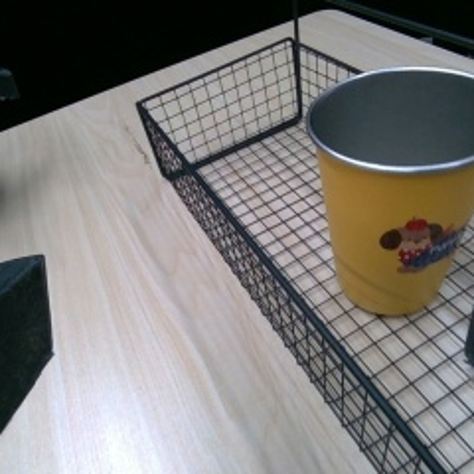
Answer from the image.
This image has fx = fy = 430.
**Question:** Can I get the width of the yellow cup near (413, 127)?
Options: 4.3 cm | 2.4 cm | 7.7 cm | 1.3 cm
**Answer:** 7.7 cm

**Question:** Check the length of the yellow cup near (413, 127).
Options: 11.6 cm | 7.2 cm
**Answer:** 11.6 cm

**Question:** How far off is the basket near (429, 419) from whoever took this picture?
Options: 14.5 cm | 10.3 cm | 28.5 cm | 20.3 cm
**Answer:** 20.3 cm

